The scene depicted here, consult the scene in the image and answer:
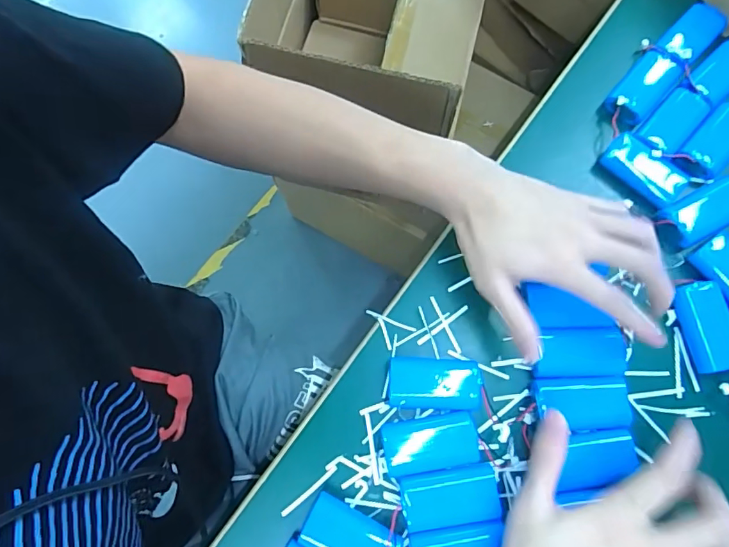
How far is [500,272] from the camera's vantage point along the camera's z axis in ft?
1.151

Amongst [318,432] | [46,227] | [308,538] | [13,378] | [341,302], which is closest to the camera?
[13,378]

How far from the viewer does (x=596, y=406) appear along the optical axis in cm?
36.1

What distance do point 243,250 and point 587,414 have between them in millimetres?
930

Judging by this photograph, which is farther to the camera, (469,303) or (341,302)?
(341,302)

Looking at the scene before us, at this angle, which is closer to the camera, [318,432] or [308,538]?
[308,538]

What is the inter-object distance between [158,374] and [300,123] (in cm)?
24.8

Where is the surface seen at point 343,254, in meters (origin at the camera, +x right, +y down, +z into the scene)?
(-0.047, -0.043, 1.109)

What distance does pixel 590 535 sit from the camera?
0.923 feet

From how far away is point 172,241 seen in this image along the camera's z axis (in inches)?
43.70

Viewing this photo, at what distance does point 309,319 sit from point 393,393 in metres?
0.703

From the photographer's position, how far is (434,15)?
0.556m

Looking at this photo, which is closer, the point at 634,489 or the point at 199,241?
the point at 634,489

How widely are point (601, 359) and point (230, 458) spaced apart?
1.252 feet

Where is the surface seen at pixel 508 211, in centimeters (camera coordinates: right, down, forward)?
(10.2, -4.4, 34.7)

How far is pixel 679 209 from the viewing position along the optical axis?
1.316 feet

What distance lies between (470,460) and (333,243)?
0.814m

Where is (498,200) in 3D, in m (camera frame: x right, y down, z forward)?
(0.096, -0.052, 0.349)

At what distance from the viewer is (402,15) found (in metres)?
0.522

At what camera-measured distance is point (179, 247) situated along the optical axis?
1.115 m

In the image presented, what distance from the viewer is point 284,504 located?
0.359m

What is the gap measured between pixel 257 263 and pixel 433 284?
80.3cm

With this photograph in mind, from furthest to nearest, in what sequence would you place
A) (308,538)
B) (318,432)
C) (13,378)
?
(318,432)
(308,538)
(13,378)
